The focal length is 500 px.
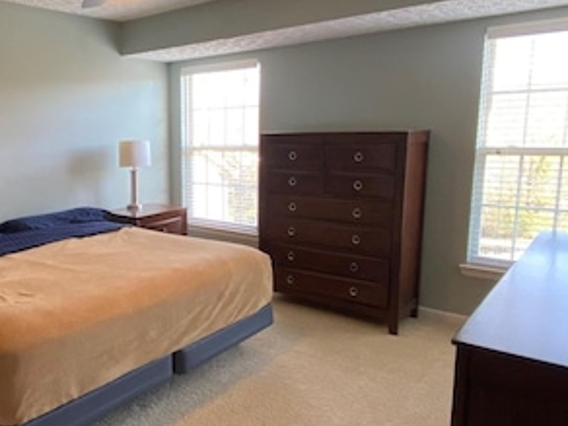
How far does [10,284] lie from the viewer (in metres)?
2.36

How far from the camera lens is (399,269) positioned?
12.6ft

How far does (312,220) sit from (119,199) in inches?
78.8

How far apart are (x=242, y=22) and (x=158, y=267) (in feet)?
7.12

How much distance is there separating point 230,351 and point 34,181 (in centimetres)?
221

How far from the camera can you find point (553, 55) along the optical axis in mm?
3753

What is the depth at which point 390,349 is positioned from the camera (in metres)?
3.64

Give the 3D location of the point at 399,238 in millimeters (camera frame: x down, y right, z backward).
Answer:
(179, 745, -3811)

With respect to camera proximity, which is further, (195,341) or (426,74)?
(426,74)

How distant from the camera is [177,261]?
2893 mm

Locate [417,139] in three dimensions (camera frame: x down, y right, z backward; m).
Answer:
(-0.53, 0.88, -3.91)

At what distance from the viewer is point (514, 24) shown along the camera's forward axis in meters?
3.77

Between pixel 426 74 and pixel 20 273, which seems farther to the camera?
pixel 426 74

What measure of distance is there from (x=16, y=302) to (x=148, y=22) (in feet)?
10.4

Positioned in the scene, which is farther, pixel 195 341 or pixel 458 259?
pixel 458 259

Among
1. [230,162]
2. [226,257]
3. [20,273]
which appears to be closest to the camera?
[20,273]

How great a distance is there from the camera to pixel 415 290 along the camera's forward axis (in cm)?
424

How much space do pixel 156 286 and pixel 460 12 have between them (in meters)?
2.64

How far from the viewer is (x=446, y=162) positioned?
409 cm

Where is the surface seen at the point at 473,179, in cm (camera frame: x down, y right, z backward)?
(-24, 127, -403)

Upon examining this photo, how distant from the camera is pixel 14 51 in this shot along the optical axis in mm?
3665

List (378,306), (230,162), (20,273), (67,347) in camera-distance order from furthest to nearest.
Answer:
(230,162) > (378,306) > (20,273) > (67,347)

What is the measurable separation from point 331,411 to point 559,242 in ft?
4.46
